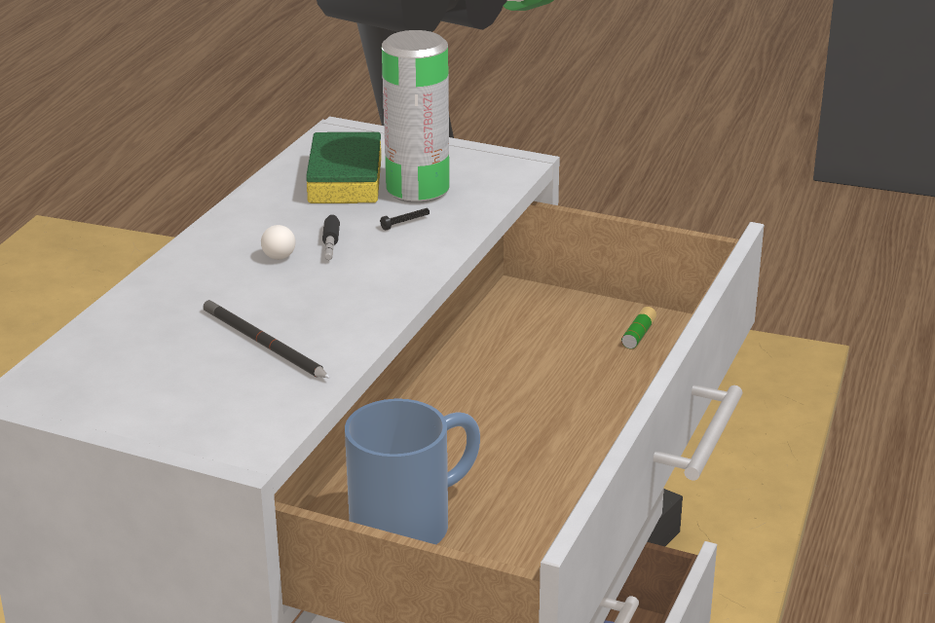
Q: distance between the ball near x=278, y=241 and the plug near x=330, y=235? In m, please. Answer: 0.05 m
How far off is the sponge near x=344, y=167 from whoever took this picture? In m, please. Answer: 1.36 m
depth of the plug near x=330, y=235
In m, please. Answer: 1.29 m
